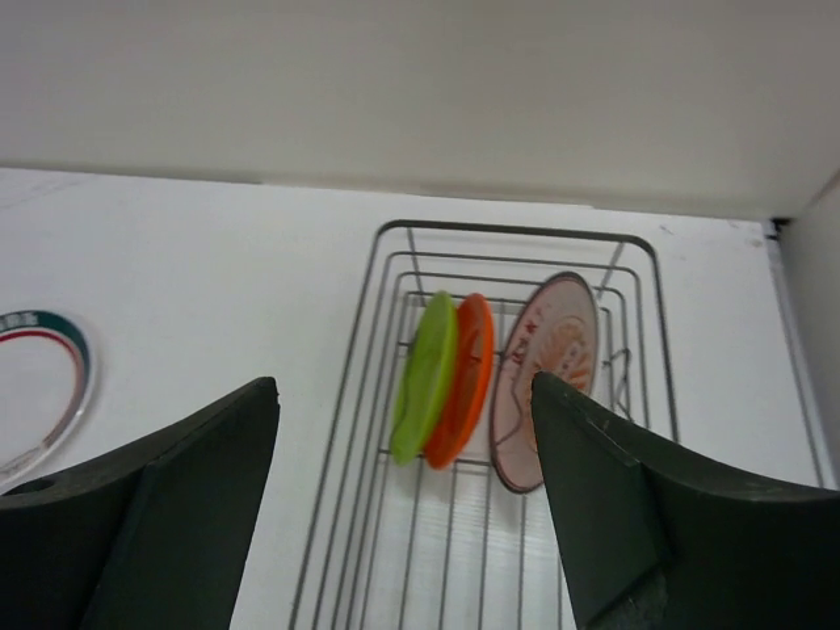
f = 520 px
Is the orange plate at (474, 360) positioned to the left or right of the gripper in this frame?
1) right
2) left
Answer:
1) right
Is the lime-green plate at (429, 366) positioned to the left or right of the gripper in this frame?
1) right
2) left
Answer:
1) right
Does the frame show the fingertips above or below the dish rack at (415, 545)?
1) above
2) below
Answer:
1) above
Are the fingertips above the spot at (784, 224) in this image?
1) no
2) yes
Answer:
1) no
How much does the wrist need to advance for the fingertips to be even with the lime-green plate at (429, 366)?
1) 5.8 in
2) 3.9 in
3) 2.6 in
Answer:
1) 5.8 in
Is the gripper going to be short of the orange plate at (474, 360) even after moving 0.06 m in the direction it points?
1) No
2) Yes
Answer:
2) Yes
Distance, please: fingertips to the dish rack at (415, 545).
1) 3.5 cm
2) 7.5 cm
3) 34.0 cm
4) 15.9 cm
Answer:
3) 34.0 cm
